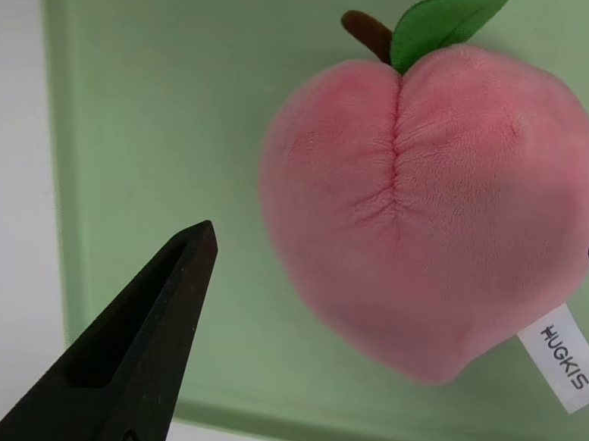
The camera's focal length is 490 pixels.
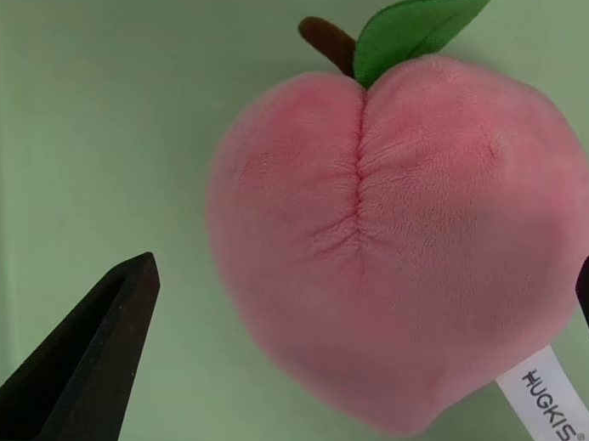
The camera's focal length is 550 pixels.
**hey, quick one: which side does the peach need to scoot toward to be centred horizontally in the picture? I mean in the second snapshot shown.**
left

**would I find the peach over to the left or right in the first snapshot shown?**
right

